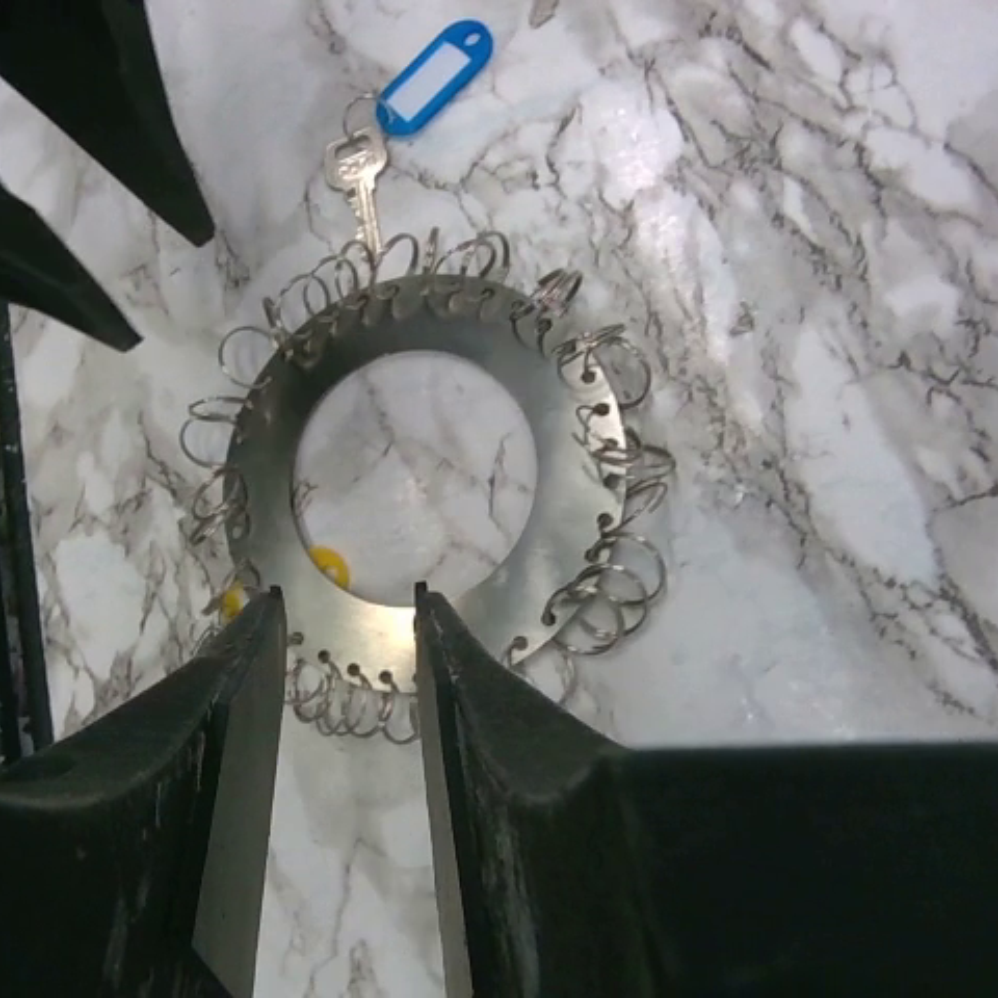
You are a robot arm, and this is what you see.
Lateral offset direction of the blue-tagged key at (x=452, y=61) relative to the TCP: left or right?

Right

Suppose you drive the end effector forward by 20 inches. Would you still come up short of the small key at (x=356, y=161)? (Y/N)

N

The blue-tagged key at (x=452, y=61) — depth?

11.2 inches

